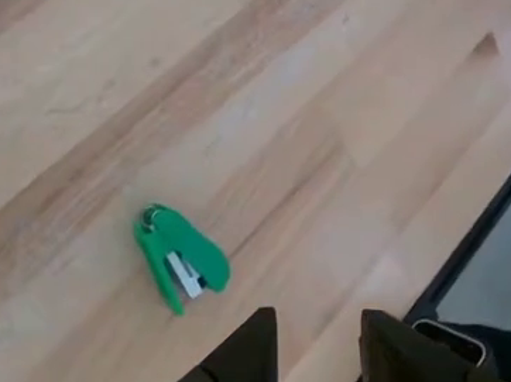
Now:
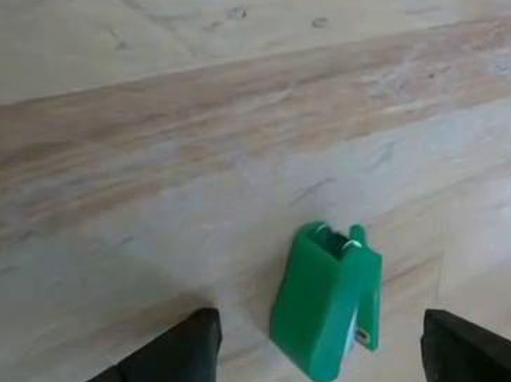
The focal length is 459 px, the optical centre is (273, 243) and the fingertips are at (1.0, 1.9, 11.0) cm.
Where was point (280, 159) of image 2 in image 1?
[179, 141]
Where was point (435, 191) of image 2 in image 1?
[305, 104]
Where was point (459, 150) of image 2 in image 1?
[305, 71]
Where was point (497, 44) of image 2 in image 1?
[284, 0]
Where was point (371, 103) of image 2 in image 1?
[219, 81]
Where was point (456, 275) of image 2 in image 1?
[366, 150]
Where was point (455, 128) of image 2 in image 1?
[292, 62]
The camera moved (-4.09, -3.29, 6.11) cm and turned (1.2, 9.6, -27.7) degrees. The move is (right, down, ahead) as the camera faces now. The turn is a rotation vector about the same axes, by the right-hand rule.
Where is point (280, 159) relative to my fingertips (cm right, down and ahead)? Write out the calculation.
In image 1: (179, 141)
Lens distortion: small
Corrected for the turn = (179, 141) rotated by (-1.2, -9.6, 27.7) degrees = (158, 95)
Parallax in x = 158 - 280 = -122 px
Pixels from centre = 158 - 273 = -115 px
Depth = (focal length · move right - pixels from centre · move ahead) / parallax = (459 · (-4.09) - (-115) · 6.11) / (-122) = (-1877.31 - (-702.65)) / (-122) = -1174.66 / (-122) = 9.6 cm
Right of the camera = (x - centre x) · depth / focal length = (280 - 273) · 9.6 / 459 = 0.1 cm
Down from the camera = (y - centre y) · depth / focal length = (159 - 243) · 9.6 / 459 = -1.8 cm
From the fingertips = (right, down, depth) - fingertips = (0.1, -1.8, 9.6) - (1.0, 1.9, 11.0) = (-0.9, -3.7, -1.4) cm
Is that point where the fingertips would close? no
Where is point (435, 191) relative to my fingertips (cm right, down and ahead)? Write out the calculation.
In image 1: (305, 104)
Lens distortion: small
Corrected for the turn = (305, 104) rotated by (-1.2, -9.6, 27.7) degrees = (289, 128)
Parallax in x = 289 - 435 = -146 px
Pixels from centre = 289 - 273 = 16 px
Depth = (focal length · move right - pixels from centre · move ahead) / parallax = (459 · (-4.09) - 16 · 6.11) / (-146) = (-1877.31 - 97.76) / (-146) = -1975.07 / (-146) = 13.5 cm
Right of the camera = (x - centre x) · depth / focal length = (435 - 273) · 13.5 / 459 = 4.8 cm
Down from the camera = (y - centre y) · depth / focal length = (191 - 243) · 13.5 / 459 = -1.5 cm
From the fingertips = (right, down, depth) - fingertips = (4.8, -1.5, 13.5) - (1.0, 1.9, 11.0) = (3.8, -3.4, 2.5) cm
Is that point where the fingertips would close? no
